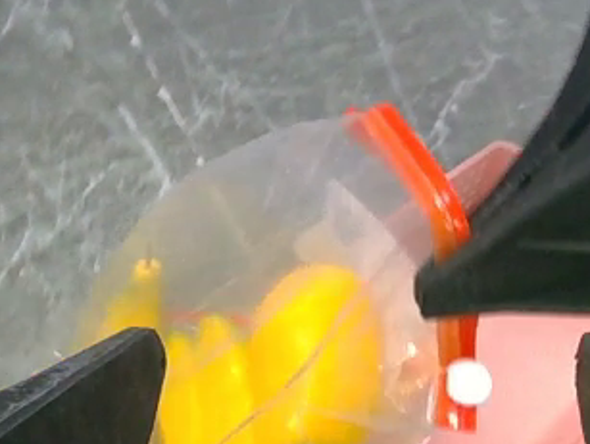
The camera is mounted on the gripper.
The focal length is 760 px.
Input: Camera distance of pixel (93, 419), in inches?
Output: Roughly 4.0 inches from the viewpoint.
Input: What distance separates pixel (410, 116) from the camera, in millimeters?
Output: About 719 millimeters from the camera.
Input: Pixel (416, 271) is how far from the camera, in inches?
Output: Depth: 9.7 inches.
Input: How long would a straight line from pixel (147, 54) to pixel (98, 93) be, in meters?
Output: About 0.067 meters, straight-line.
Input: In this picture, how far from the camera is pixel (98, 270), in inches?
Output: Estimated at 22.3 inches.
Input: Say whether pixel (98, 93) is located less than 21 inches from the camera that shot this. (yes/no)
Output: No
